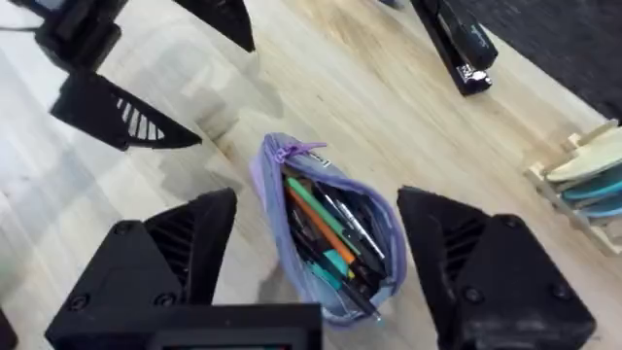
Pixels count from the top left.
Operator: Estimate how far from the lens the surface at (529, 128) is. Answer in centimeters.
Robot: 46.1cm or so.
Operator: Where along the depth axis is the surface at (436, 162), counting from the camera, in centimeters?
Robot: The camera is 44.5cm from the surface at (436, 162).
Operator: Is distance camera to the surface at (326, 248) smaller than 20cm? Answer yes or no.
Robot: no
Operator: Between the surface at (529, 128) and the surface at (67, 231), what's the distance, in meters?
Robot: My estimate is 0.584m.
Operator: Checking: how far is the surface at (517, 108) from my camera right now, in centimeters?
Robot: Looks like 47.2cm.
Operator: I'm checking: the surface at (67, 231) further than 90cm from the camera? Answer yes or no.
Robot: no
